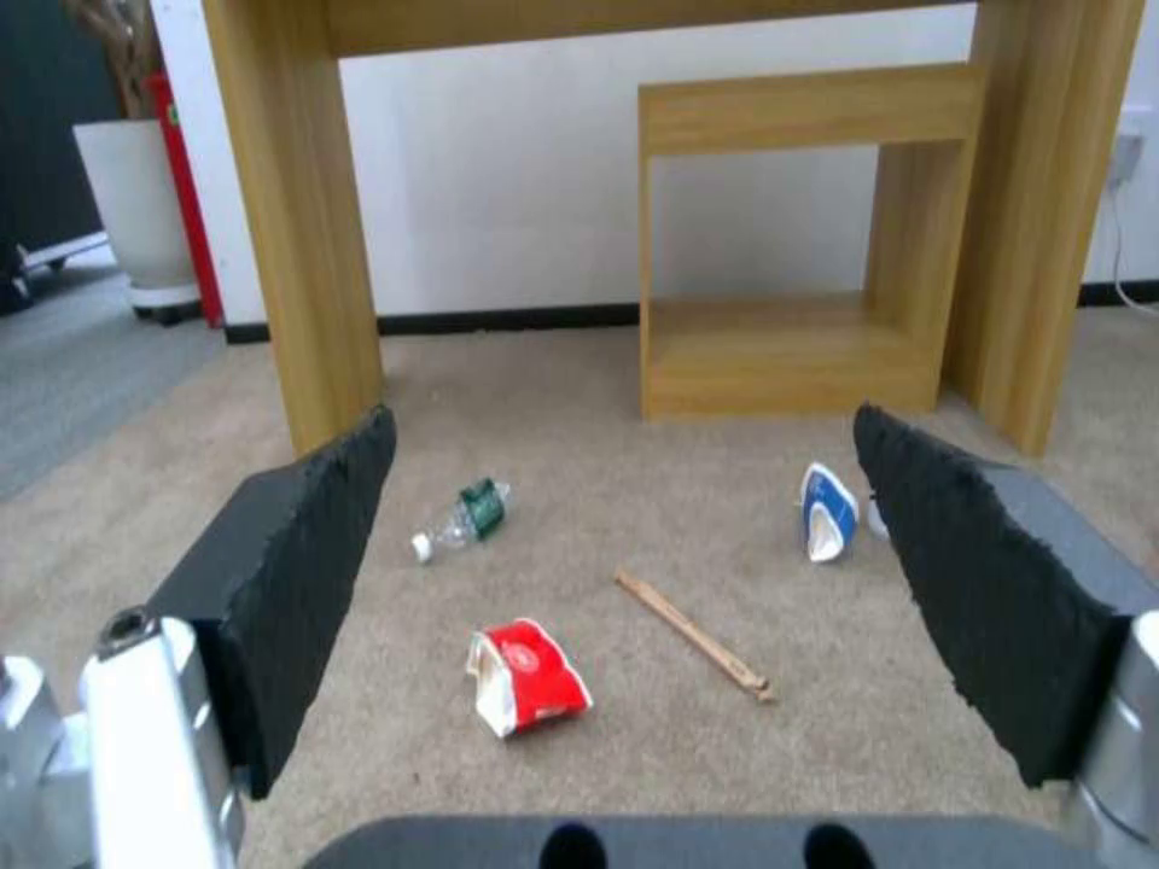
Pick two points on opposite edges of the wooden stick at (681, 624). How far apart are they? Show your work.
Real size ≈ 24.8 cm
Edges: (617, 573), (772, 697)
Size in pixels = √((772 − 617)² + (697 − 573)²) = 198 px
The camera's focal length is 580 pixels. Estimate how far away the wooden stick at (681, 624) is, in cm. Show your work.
Distance = focal length × real size ÷ size in pixels = 580 × 24.8 ÷ 198 = 72.6 cm
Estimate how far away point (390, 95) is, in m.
1.53
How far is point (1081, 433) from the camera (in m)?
1.05
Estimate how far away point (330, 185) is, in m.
1.22
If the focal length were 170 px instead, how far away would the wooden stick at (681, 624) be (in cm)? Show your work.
Distance = focal length × real size ÷ size in pixels = 170 × 24.8 ÷ 198 = 21.3 cm
